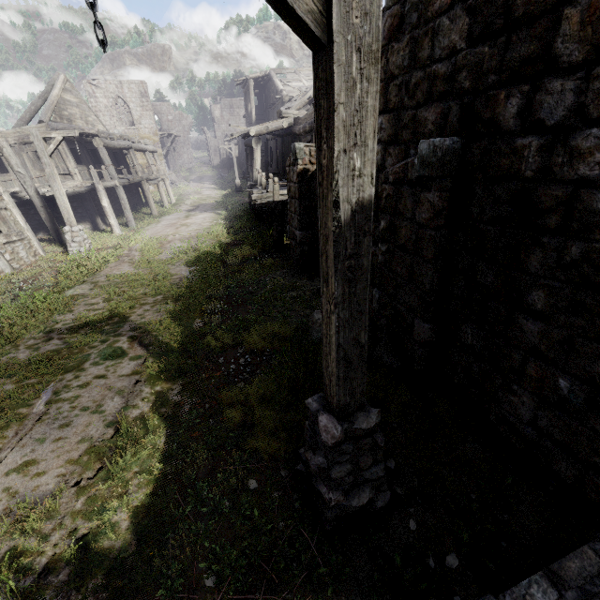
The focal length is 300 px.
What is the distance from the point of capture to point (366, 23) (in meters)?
1.56

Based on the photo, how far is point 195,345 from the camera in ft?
19.5

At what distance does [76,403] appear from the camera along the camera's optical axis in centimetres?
455

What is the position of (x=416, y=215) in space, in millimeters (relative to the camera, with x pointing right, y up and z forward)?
(1524, 1108, 3918)

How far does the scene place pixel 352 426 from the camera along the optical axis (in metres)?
2.66

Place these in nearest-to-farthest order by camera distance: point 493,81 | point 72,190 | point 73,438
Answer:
point 493,81
point 73,438
point 72,190

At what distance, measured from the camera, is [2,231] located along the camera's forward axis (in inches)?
466

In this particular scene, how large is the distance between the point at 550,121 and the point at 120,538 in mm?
5443

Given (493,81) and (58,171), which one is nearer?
(493,81)

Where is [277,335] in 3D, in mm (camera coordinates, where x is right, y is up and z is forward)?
(-449, -716, 6109)

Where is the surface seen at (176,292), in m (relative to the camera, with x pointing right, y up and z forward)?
(-3.32, 0.19, 8.08)

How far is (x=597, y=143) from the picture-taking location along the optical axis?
7.43 feet

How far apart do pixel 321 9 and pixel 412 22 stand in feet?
10.7

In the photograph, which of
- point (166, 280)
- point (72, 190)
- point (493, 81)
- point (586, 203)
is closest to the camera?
point (586, 203)

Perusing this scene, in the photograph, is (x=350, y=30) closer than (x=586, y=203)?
Yes

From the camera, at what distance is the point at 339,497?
9.15 feet

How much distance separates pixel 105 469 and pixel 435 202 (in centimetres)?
502

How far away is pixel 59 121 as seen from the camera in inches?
703

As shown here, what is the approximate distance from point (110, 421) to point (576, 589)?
198 inches

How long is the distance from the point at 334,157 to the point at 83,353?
621cm

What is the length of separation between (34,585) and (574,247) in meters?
5.35

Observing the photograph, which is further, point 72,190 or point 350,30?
point 72,190

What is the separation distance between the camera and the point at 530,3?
2.47m
